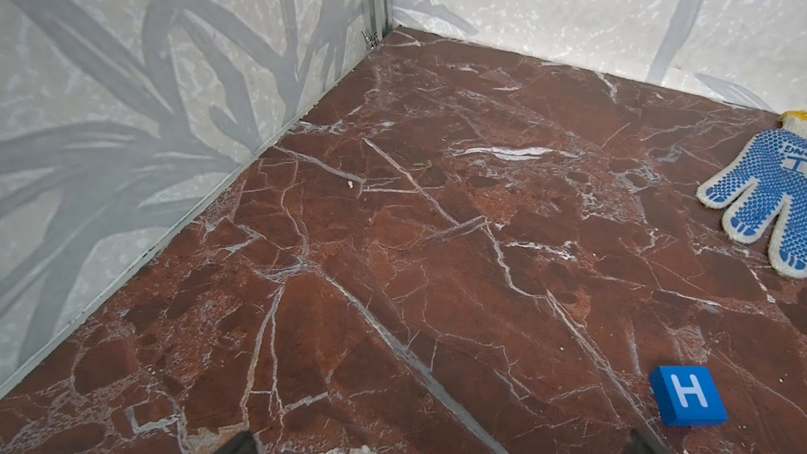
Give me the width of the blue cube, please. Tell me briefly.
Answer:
The blue cube: about 3.5 centimetres.
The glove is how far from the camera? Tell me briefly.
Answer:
Looks like 35.3 centimetres.
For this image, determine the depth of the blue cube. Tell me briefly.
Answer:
Close to 22.5 centimetres.
